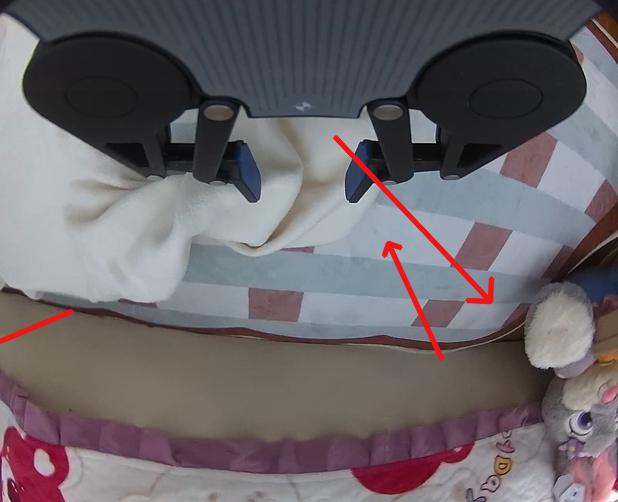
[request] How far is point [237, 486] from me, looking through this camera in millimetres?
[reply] ~253 millimetres
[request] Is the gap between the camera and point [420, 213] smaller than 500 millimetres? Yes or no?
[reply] Yes
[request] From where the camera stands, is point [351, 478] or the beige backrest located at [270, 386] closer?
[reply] Point [351, 478]
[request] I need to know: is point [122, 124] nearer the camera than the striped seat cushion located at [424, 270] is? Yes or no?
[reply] Yes
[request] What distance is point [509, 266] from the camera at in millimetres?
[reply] ~335 millimetres
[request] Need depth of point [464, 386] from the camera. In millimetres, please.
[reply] ~381 millimetres
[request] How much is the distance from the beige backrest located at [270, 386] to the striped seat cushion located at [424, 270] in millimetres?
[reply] ~253 millimetres
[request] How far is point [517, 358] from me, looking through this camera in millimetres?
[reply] ~416 millimetres
